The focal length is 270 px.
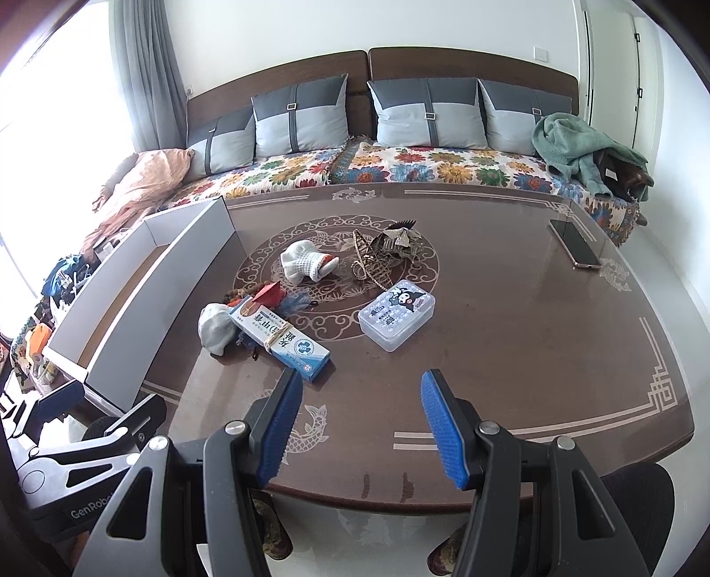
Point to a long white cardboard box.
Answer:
(147, 306)

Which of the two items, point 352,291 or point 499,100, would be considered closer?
point 352,291

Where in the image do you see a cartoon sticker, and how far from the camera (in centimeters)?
(408, 298), 34.7 centimeters

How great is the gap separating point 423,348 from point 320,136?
1.324m

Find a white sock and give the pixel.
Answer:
(306, 262)

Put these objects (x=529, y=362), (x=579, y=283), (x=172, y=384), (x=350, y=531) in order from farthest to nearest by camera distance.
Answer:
(x=350, y=531)
(x=579, y=283)
(x=172, y=384)
(x=529, y=362)

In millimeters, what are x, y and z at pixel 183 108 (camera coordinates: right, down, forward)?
(-1275, -1423, 1277)

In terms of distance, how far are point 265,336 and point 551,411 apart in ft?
1.178

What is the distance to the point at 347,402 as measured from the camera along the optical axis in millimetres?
294

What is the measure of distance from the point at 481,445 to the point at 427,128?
4.545 ft

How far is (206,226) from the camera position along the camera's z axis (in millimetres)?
499

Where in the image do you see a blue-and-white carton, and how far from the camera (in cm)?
(280, 340), 32.0 cm

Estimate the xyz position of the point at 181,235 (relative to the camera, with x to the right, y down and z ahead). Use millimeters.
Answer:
(-341, -134, 430)

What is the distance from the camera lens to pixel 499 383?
28.3 centimetres

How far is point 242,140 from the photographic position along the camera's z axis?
1.270 metres

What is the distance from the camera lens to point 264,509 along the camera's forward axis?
50.6 centimetres

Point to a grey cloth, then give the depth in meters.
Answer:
[213,326], 0.335 meters

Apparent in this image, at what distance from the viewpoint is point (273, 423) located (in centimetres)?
8.4

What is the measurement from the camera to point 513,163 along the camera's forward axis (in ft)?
3.192

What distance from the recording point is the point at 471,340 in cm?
33.0

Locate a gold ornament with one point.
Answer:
(363,250)

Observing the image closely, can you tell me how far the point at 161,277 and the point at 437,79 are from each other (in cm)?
148.3

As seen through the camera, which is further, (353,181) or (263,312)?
(353,181)
